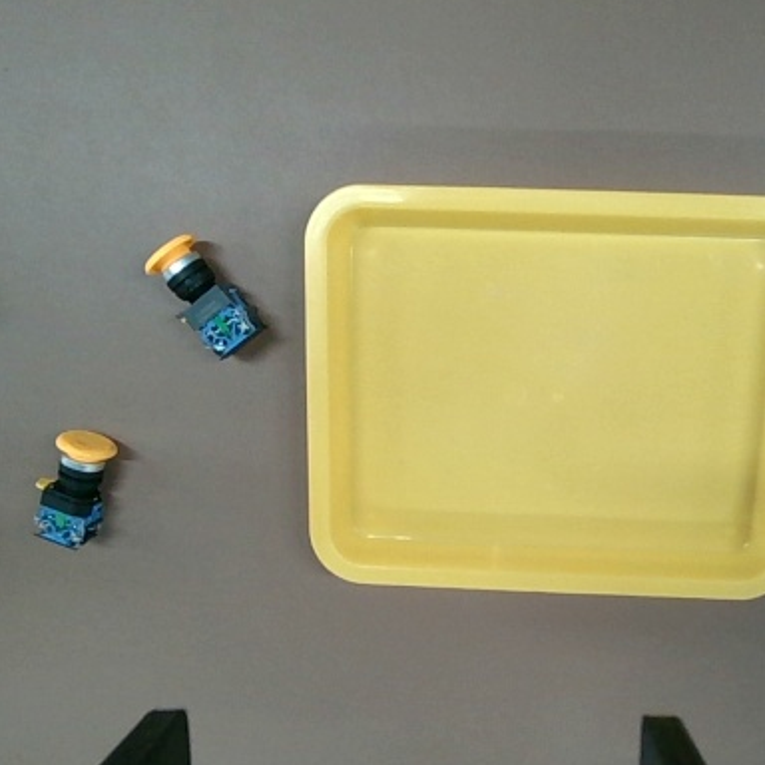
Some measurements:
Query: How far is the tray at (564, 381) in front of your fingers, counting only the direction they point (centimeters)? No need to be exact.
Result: 37cm.
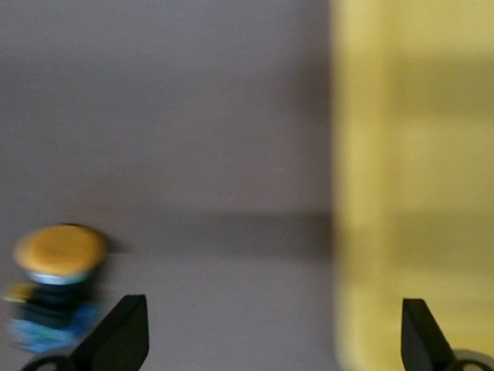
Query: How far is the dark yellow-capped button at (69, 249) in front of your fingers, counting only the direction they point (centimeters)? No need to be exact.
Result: 8cm.
